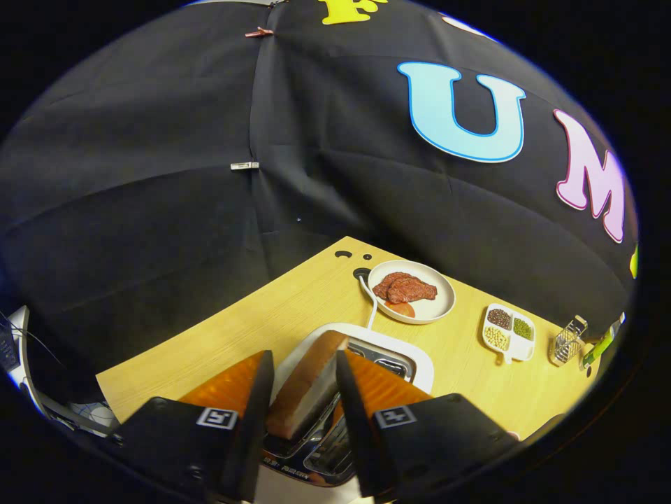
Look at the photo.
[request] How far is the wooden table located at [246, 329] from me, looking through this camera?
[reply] Estimated at 14.0 inches.
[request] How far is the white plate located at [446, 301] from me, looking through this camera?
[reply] Estimated at 17.8 inches.
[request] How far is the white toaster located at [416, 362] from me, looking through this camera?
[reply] Estimated at 6.1 inches.
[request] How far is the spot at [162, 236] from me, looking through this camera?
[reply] Estimated at 19.8 inches.
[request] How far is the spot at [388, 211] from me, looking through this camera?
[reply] Estimated at 24.6 inches.
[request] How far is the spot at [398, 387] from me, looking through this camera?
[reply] Estimated at 3.6 inches.
